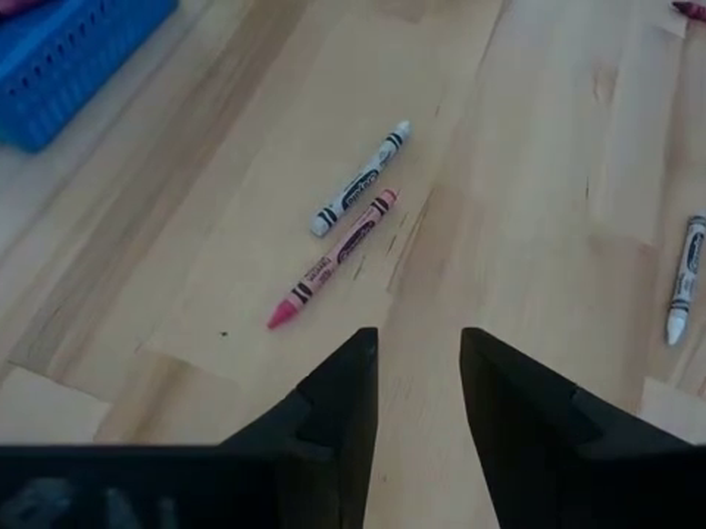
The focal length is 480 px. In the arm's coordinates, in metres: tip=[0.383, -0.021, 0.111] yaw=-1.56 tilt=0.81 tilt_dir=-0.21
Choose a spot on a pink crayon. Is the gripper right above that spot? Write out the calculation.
Pink crayon: pixel (322, 271)
Where the gripper would land: (350, 419)
Gap right in the picture ≈ -0.016 m
Gap up in the picture ≈ 0.067 m
Picture right, in the arm's axes = (cos(yaw), sin(yaw)) = (cos(-1.56), sin(-1.56)) = (0.011, -1.000)
Picture up, in the arm's axes = (-sin(yaw), cos(yaw)) = (1.000, 0.011)
Move = gap right × picture right + gap up × picture up = -0.016 × (0.011, -1.000) + 0.067 × (1.000, 0.011) = (0.067, 0.017) m
New position = tip + move = (0.383, -0.021) + (0.067, 0.017) = (0.450, -0.004) m
Length of the move = √(0.067² + 0.017²) = 0.069 m
Lined up (within 0.02 m)? 0.069 ≥ 0.02, so no
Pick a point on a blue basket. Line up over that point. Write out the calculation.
Blue basket: pixel (12, 78)
Where the gripper would land: (350, 419)
Gap right in the picture ≈ -0.141 m
Gap up in the picture ≈ 0.112 m
Picture right, in the arm's axes = (cos(yaw), sin(yaw)) = (cos(-1.56), sin(-1.56)) = (0.011, -1.000)
Picture up, in the arm's axes = (-sin(yaw), cos(yaw)) = (1.000, 0.011)
Move = gap right × picture right + gap up × picture up = -0.141 × (0.011, -1.000) + 0.112 × (1.000, 0.011) = (0.110, 0.142) m
New position = tip + move = (0.383, -0.021) + (0.110, 0.142) = (0.493, 0.121) m
Length of the move = √(0.110² + 0.142²) = 0.180 m
Lined up before moving (within 0.02 m)? 0.180 ≥ 0.02, so no
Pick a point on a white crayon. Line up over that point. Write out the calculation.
White crayon: pixel (328, 215)
Where the gripper would land: (350, 419)
Gap right in the picture ≈ -0.015 m
Gap up in the picture ≈ 0.096 m
Picture right, in the arm's axes = (cos(yaw), sin(yaw)) = (cos(-1.56), sin(-1.56)) = (0.011, -1.000)
Picture up, in the arm's axes = (-sin(yaw), cos(yaw)) = (1.000, 0.011)
Move = gap right × picture right + gap up × picture up = -0.015 × (0.011, -1.000) + 0.096 × (1.000, 0.011) = (0.096, 0.016) m
New position = tip + move = (0.383, -0.021) + (0.096, 0.016) = (0.479, -0.005) m
Length of the move = √(0.096² + 0.016²) = 0.097 m
Lined up before moving (within 0.02 m)? 0.097 ≥ 0.02, so no
